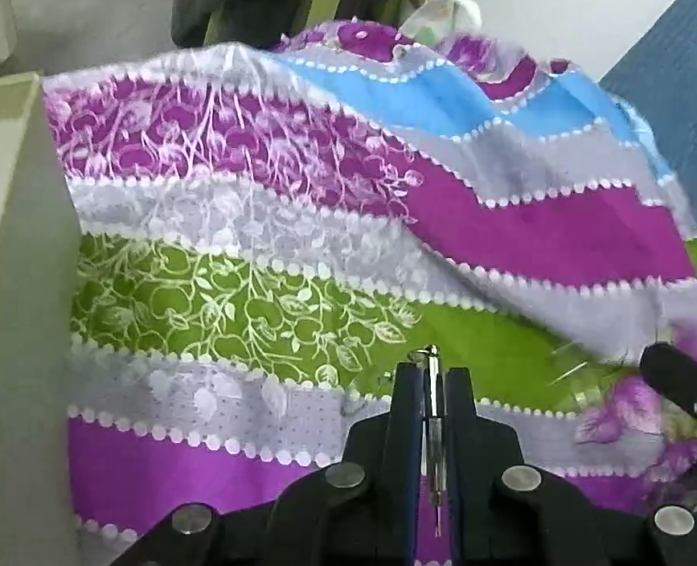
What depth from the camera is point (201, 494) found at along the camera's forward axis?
0.195 m

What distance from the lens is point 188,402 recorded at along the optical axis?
0.694 feet

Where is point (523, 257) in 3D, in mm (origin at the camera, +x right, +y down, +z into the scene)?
(109, -15, 295)

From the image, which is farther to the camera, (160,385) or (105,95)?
(105,95)

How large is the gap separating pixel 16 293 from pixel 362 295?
0.181 meters

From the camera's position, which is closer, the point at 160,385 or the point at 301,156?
the point at 160,385

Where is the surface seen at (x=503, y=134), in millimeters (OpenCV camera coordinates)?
(106, -103, 319)

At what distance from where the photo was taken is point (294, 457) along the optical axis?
0.217m

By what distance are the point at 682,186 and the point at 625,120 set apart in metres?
0.081

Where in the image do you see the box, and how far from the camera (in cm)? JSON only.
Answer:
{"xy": [25, 354], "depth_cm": 14.6}

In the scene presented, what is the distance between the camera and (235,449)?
20.7 cm

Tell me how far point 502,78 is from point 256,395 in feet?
1.137

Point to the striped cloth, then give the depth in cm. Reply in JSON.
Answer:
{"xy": [282, 290], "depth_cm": 26.1}

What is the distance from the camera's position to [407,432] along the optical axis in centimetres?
9.0

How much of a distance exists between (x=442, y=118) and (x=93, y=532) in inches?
13.68

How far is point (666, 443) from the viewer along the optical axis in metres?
0.270

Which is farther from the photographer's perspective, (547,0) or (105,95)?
(547,0)

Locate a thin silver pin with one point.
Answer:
(432,419)

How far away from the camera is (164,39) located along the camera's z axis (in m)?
0.971

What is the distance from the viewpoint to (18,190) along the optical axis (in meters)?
0.138
